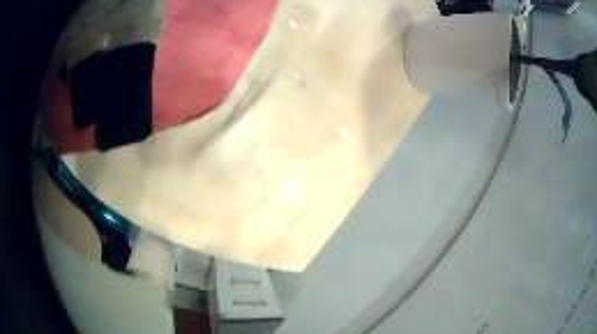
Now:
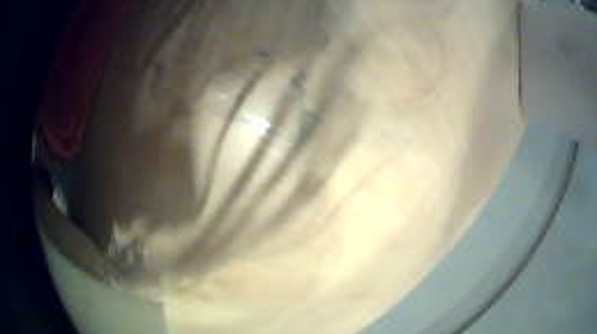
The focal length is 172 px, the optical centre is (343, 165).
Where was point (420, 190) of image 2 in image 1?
[341, 111]
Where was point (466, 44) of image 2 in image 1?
[354, 60]
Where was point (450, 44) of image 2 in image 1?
[345, 62]
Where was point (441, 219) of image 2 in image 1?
[359, 134]
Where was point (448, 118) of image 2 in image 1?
[347, 85]
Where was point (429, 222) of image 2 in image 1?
[351, 131]
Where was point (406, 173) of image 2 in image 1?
[333, 102]
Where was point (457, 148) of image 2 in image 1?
[356, 97]
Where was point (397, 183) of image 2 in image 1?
[330, 105]
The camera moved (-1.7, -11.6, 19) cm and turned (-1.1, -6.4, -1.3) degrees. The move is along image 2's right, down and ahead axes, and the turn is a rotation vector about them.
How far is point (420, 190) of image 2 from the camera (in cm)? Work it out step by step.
Match in image 1: (341, 111)
Lens distortion: small
Without the rotation = (341, 111) rotated by (1.1, 6.4, 1.3) degrees = (362, 107)
Disparity in y = 107 - 190 = -83 px
Pixels from centre = 107 - 165 = -58 px
Depth = (focal length * move down - pixels from centre * move ahead) / disparity = (172 * (-11.6) - (-58) * 19) / (-83) = (-1995.2 - (-1102)) / (-83) = -893.2 / (-83) = 10.8 cm
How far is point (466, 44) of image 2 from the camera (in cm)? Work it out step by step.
Match in image 1: (354, 60)
Lens distortion: too large to triangulate
Estimated depth: about 7.2 cm
